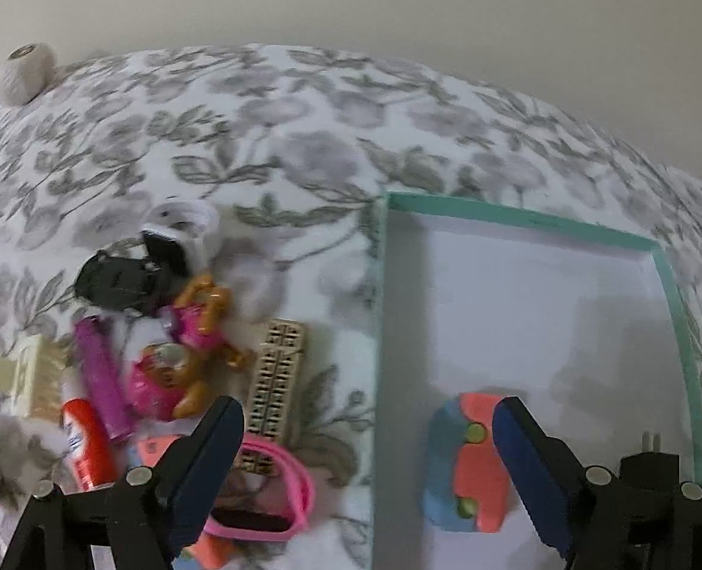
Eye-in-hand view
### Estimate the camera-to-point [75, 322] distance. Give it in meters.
0.196 metres

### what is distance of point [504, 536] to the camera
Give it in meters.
0.148 metres

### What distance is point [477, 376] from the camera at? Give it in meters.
0.193 metres

